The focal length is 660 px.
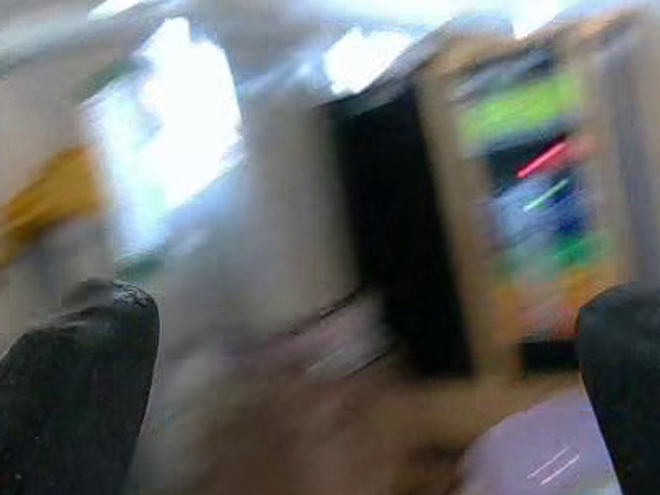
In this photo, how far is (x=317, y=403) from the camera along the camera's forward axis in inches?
14.36

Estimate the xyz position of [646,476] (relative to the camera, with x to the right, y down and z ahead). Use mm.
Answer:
(39, 28, 78)

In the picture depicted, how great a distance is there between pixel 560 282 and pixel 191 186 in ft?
0.785

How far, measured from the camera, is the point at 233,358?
14.92 inches

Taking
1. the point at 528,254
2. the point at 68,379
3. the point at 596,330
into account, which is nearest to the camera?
the point at 68,379

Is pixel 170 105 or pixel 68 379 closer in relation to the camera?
pixel 68 379

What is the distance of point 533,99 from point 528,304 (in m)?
0.132

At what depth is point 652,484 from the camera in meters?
0.077

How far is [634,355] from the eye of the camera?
0.082 m

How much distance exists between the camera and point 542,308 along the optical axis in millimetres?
426

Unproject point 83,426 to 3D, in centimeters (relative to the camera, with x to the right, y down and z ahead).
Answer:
(-2.7, 1.9, 6.9)

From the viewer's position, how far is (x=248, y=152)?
364 millimetres

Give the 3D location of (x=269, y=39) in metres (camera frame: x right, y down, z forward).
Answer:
(-0.038, -0.127, 0.405)

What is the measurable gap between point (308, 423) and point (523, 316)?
0.545ft

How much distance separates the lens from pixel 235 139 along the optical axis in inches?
14.37

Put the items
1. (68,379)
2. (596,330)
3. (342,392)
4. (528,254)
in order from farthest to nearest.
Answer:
1. (528,254)
2. (342,392)
3. (596,330)
4. (68,379)

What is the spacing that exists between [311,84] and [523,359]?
23.1 cm

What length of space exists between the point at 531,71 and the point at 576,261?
0.400ft

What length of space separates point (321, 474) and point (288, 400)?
4.6cm

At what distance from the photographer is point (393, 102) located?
0.458 meters

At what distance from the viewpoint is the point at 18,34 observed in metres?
0.242

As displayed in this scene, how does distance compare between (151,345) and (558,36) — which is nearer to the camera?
(151,345)

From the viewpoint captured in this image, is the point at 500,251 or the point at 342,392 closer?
the point at 342,392
